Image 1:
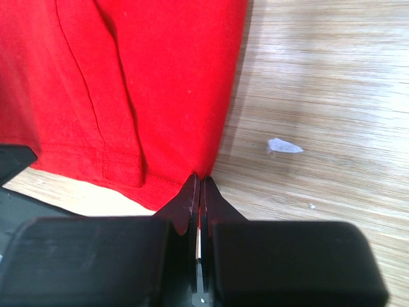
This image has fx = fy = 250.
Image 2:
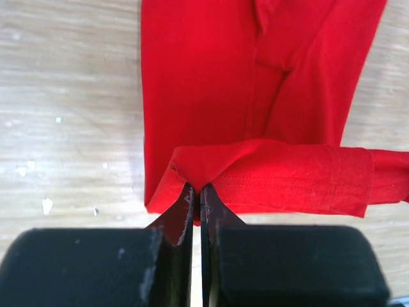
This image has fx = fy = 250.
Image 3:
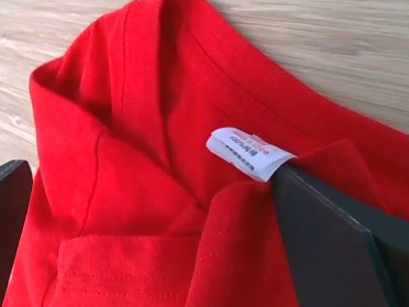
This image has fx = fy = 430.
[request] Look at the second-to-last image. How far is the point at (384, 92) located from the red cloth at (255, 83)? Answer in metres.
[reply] approx 0.181 m
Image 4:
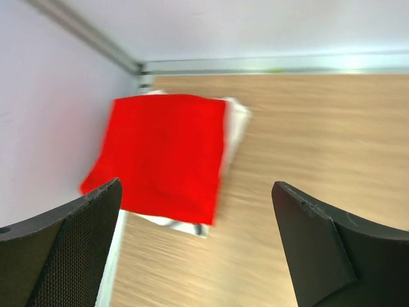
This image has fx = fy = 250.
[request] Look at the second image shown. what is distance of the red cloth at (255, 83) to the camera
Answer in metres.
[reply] It's 0.255 m away.
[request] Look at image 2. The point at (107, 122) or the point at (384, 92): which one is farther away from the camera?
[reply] My answer is the point at (384, 92).
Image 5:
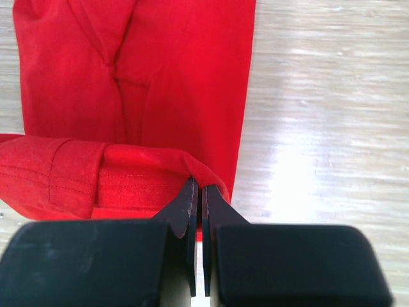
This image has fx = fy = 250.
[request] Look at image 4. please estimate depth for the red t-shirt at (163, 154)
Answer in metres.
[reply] Roughly 0.425 m.
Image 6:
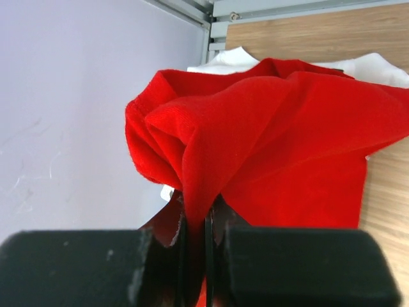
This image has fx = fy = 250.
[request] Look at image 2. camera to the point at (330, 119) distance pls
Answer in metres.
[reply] Roughly 0.284 m from the viewpoint.
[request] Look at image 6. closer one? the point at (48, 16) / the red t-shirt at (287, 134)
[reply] The closer one is the red t-shirt at (287, 134).
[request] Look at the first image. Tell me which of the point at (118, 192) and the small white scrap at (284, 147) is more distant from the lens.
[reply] the point at (118, 192)
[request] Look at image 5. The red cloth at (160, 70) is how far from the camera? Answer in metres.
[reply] 0.253 m from the camera.
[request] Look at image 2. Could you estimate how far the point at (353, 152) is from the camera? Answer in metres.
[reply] It's about 0.167 m away.
